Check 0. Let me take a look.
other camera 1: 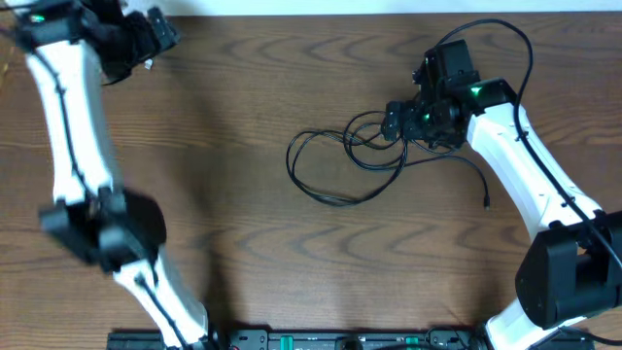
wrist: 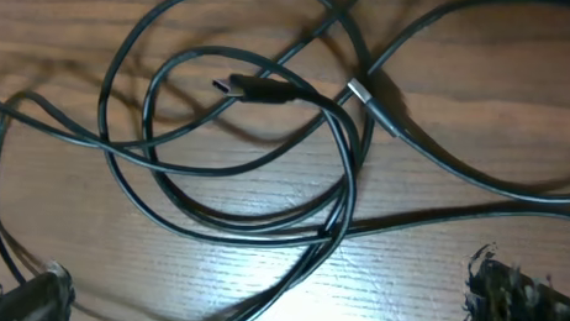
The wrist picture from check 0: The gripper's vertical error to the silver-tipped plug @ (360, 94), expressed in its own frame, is 0.023 m up.
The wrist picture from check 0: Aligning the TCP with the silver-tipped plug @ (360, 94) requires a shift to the right.
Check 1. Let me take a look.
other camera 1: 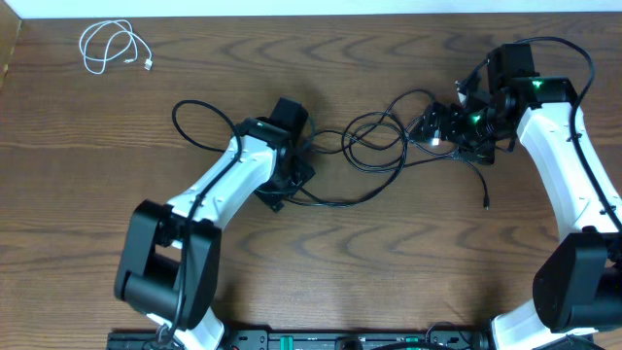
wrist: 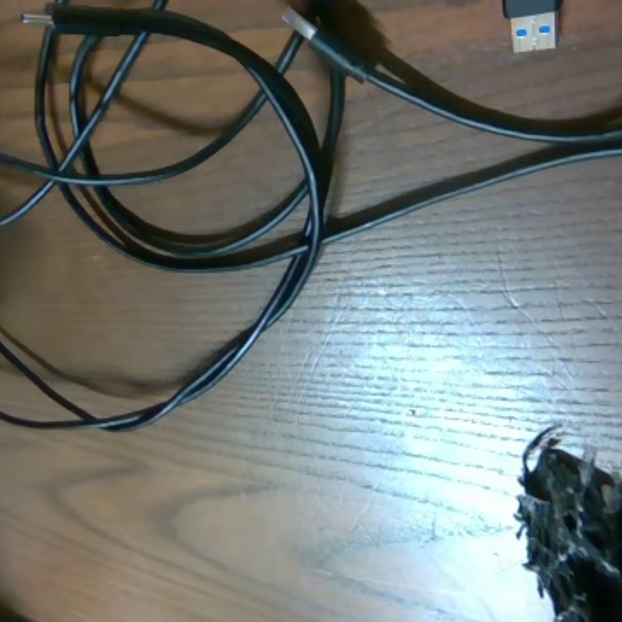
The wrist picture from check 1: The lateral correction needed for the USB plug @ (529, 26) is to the right.
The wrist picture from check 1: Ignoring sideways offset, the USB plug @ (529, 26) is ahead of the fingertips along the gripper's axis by 0.116 m.
